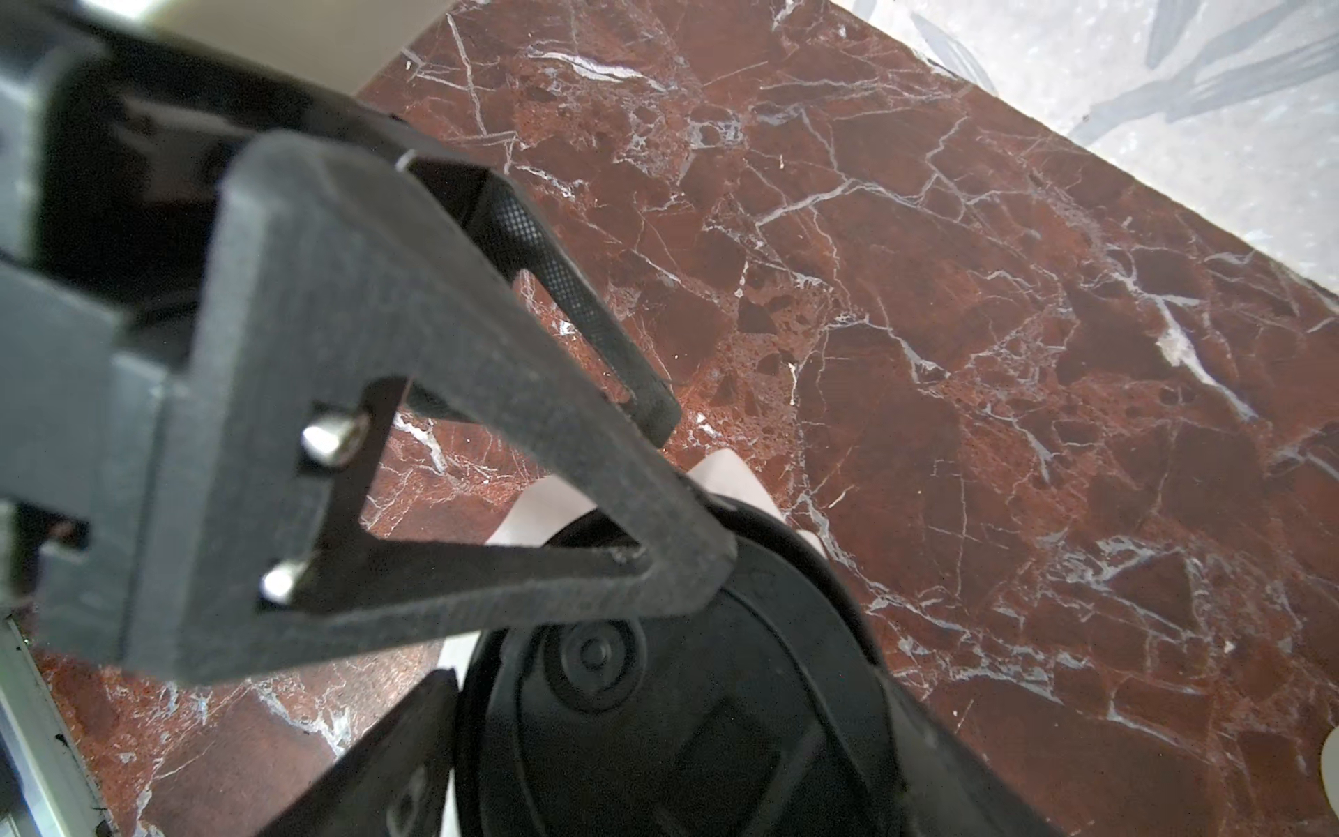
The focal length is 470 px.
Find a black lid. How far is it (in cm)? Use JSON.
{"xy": [708, 722], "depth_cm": 8.6}
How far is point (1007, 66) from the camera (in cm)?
37.3
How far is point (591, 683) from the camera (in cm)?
8.9
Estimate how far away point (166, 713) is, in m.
0.259
